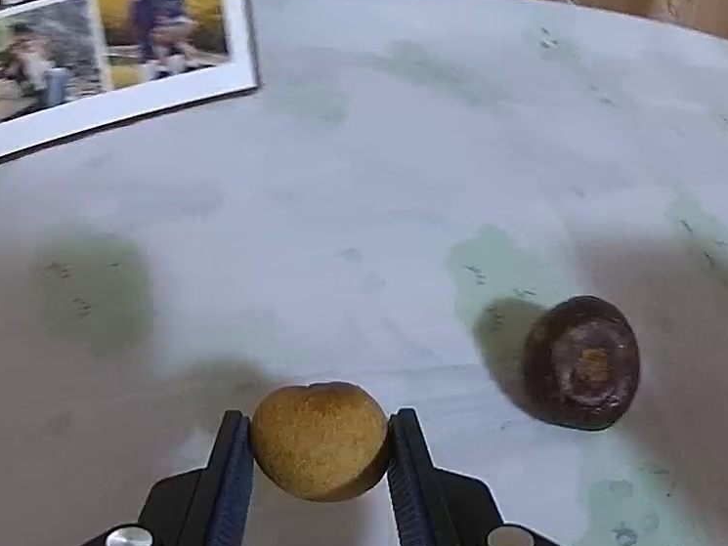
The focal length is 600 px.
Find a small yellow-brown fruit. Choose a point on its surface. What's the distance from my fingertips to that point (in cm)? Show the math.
Where the fingertips would meet: pixel (318, 431), depth ≈ 13.1 cm
Small yellow-brown fruit: pixel (317, 439), depth ≈ 11.1 cm
Forward = object depth - fingertip depth = 11.1 - 13.1 = -2.0 cm
Right of the fingertips ≈ 0.0 cm
Down from the fingertips ≈ -0.4 cm
Total distance = sqrt(forward^2 + right^2 + down^2) = sqrt((-2.0)^2 + 0.0^2 + (-0.4)^2) = 2.0 cm
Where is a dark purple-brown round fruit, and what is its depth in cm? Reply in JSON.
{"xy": [582, 355], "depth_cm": 17.1}
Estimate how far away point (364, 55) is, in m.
0.360
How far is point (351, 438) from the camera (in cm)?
11.1
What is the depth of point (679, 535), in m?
0.150
